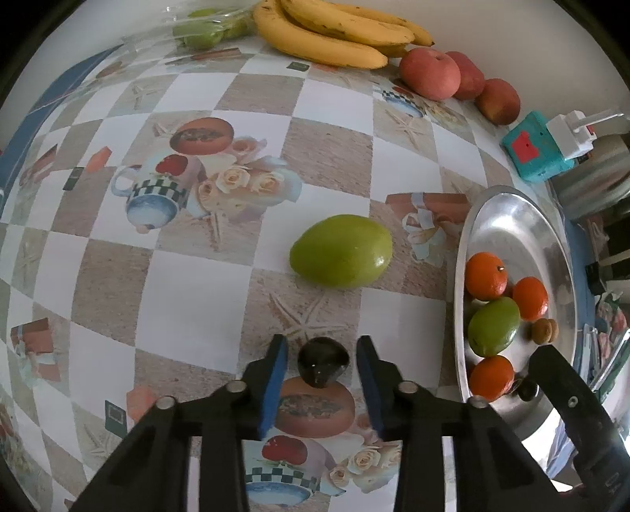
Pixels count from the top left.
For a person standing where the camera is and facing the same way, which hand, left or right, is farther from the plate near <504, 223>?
Left
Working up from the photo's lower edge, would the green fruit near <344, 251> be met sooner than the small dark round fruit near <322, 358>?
No
